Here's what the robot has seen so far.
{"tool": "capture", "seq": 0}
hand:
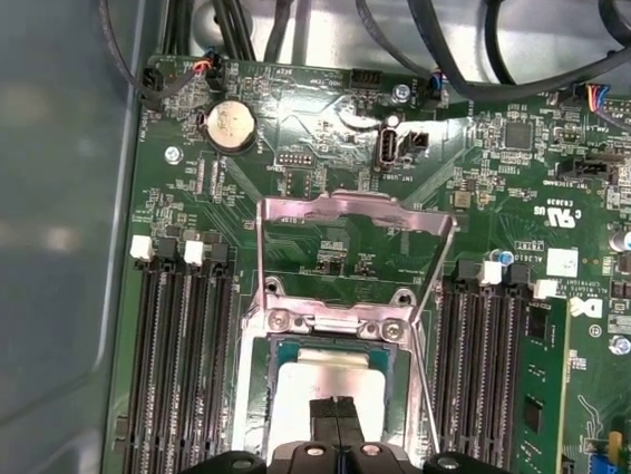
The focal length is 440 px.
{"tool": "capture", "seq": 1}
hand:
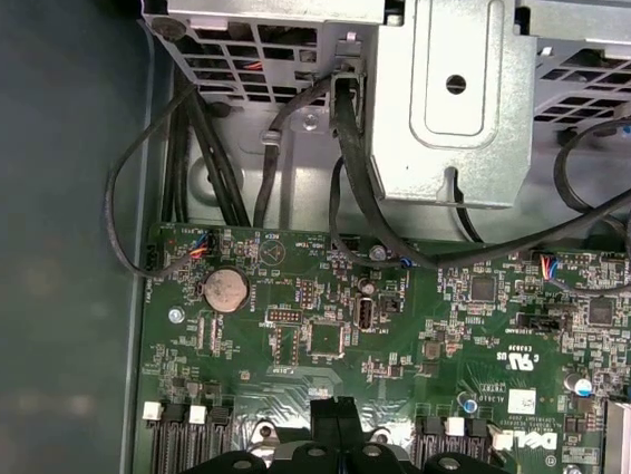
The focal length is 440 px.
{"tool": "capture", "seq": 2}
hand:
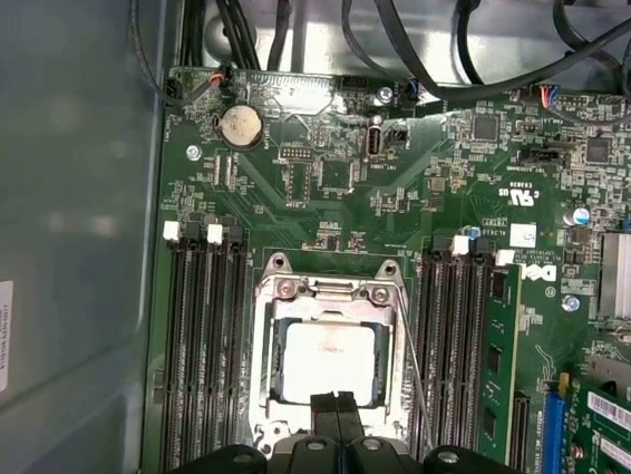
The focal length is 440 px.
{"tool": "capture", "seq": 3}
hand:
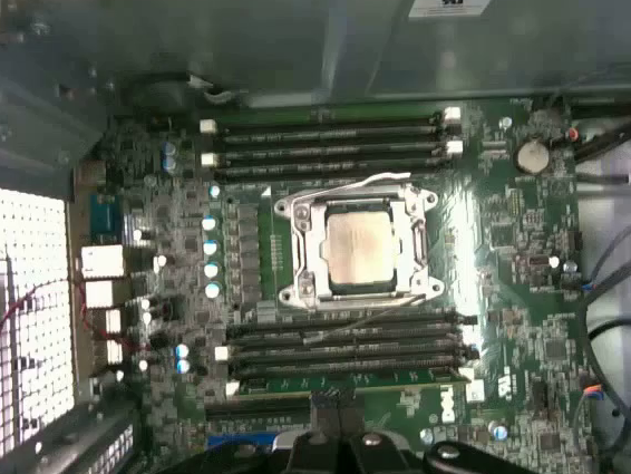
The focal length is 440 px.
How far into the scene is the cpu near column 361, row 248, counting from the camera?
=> 0.322 meters.
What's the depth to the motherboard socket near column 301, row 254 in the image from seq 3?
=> 0.323 meters.
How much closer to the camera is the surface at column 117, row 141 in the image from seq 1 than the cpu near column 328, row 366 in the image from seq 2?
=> 0.035 meters.
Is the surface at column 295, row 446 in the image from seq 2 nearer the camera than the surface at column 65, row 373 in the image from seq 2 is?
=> Yep.
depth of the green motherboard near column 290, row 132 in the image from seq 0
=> 0.188 meters.
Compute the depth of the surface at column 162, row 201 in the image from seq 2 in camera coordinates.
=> 0.222 meters.
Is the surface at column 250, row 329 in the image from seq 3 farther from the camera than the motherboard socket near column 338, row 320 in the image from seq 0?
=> Yep.
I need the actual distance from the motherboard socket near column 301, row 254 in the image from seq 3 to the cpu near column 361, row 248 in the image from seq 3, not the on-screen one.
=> 0.044 meters.
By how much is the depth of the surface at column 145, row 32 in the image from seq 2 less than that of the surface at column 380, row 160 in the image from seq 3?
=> 0.130 meters.
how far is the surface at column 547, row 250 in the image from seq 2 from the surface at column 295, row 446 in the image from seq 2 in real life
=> 0.174 meters.
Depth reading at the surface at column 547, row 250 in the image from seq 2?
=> 0.224 meters.
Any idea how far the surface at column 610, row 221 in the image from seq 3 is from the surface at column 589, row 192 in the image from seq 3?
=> 0.028 meters.
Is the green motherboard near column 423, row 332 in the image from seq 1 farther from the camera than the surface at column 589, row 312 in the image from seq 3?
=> Nope.
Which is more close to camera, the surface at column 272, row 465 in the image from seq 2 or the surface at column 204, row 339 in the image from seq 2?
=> The surface at column 272, row 465 in the image from seq 2.
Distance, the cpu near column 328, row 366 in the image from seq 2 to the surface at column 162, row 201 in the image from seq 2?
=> 0.116 meters.
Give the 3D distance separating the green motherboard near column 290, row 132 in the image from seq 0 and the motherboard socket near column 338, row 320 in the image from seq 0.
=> 0.081 meters.
